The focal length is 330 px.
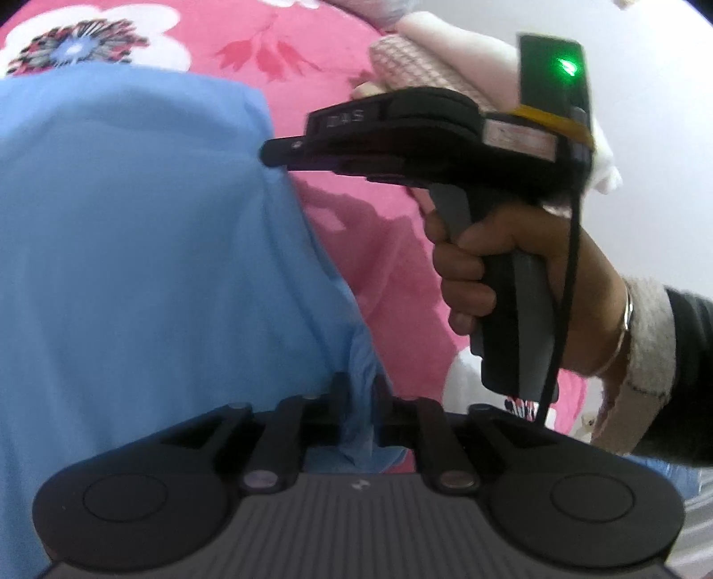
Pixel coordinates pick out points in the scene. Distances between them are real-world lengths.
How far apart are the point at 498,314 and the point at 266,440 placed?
0.131 meters

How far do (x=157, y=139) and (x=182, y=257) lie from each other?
0.269 ft

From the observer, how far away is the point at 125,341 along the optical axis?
4.43 inches

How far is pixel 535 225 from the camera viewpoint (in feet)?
0.457

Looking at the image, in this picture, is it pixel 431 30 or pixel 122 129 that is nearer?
pixel 122 129

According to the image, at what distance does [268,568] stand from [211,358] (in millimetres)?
113

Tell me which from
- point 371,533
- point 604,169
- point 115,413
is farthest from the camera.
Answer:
point 604,169

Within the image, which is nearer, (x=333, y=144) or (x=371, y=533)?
(x=371, y=533)

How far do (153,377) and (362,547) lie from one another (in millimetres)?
114

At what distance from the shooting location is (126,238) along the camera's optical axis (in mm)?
126

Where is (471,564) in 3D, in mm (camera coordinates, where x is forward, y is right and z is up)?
(35, 17, -40)

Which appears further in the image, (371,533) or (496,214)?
(496,214)

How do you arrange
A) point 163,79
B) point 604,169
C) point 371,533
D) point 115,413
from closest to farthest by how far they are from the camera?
point 371,533 < point 115,413 < point 163,79 < point 604,169

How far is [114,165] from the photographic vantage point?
0.428 ft

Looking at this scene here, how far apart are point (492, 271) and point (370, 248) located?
0.348 ft

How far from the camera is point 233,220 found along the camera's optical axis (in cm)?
16.2

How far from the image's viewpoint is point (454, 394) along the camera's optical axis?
0.230m

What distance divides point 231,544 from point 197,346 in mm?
108

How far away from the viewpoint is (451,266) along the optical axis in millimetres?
167

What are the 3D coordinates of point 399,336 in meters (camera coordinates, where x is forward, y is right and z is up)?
(0.221, 0.027, -0.026)

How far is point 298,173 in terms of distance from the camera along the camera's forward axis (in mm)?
231

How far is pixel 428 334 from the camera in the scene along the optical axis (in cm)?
24.1

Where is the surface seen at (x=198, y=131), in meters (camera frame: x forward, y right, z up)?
(0.168, -0.100, 0.104)
